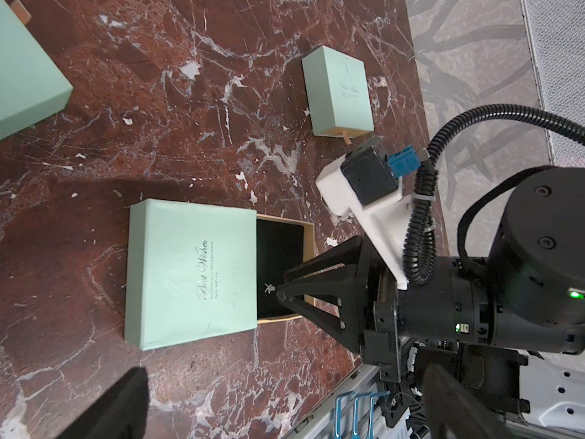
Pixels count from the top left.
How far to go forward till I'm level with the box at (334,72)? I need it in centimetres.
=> 34.4 cm.
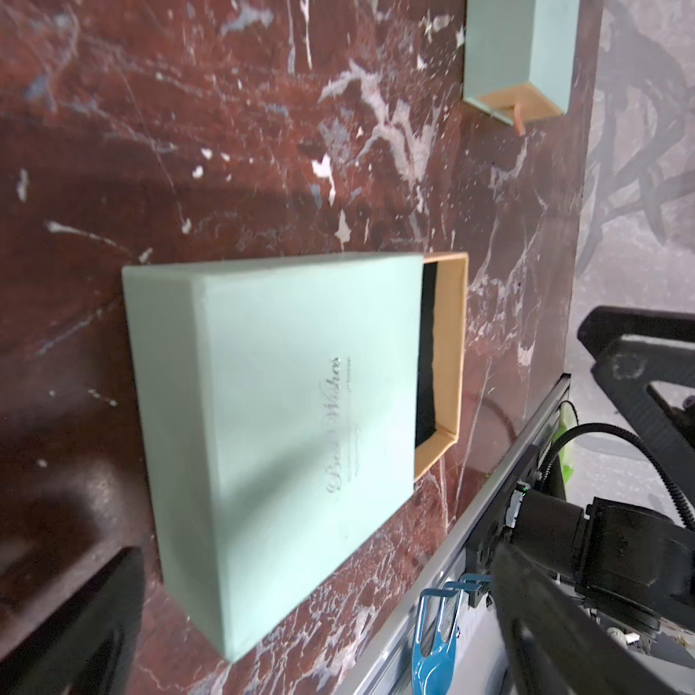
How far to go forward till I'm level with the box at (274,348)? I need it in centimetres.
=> 1.9 cm.
